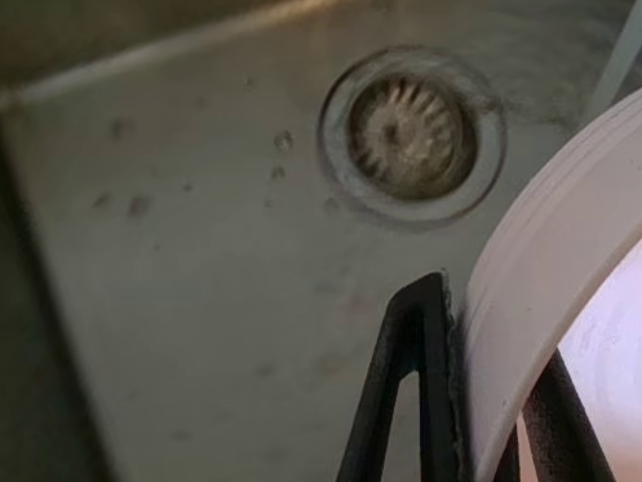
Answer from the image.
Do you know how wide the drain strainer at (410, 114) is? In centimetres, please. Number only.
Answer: 11.6
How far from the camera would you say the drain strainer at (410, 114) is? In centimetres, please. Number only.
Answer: 52.7
